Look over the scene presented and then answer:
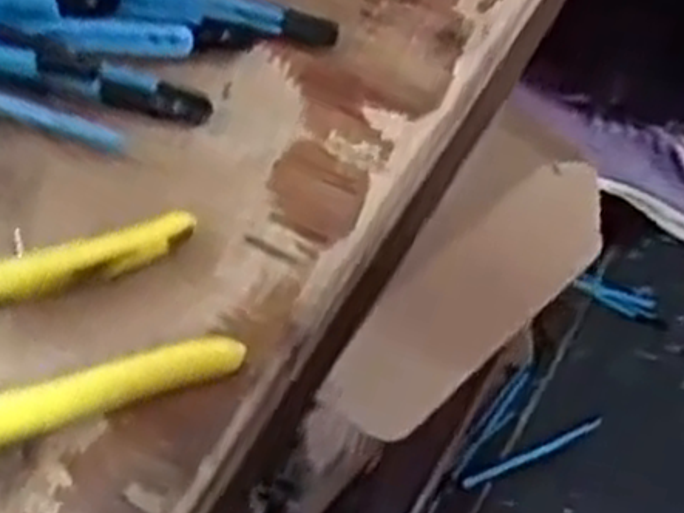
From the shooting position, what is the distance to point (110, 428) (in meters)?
0.329

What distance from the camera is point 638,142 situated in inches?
40.18

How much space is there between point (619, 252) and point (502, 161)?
1.395 feet

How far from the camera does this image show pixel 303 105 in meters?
0.388

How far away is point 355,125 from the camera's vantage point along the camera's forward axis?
0.381 metres

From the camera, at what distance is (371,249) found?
14.26 inches

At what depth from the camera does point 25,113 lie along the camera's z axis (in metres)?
0.379

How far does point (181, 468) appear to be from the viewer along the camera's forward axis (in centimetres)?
32.4

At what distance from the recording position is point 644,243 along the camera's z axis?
1.264m

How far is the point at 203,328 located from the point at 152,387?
28mm

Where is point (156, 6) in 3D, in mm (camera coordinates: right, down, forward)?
(-58, -78, 386)

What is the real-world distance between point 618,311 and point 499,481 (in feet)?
0.740

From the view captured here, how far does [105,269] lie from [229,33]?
89 mm

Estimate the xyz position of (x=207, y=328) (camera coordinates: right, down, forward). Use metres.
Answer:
(-0.038, 0.020, 0.349)

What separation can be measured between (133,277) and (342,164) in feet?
0.236

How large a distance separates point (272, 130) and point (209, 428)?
0.101 m

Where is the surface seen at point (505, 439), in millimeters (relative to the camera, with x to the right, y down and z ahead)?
(155, 173, 1155)

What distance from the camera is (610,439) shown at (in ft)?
3.831
